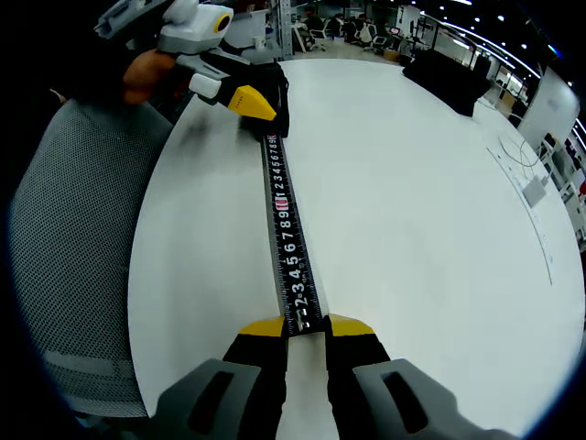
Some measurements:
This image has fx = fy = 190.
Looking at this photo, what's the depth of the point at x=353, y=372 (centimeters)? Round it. 5 cm
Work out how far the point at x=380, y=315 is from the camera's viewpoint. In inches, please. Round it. 5 in
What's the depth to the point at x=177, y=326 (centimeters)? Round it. 12 cm
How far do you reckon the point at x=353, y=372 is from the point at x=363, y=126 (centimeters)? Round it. 26 cm
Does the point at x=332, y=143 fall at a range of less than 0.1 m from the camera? nope
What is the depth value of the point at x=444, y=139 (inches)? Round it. 9 in
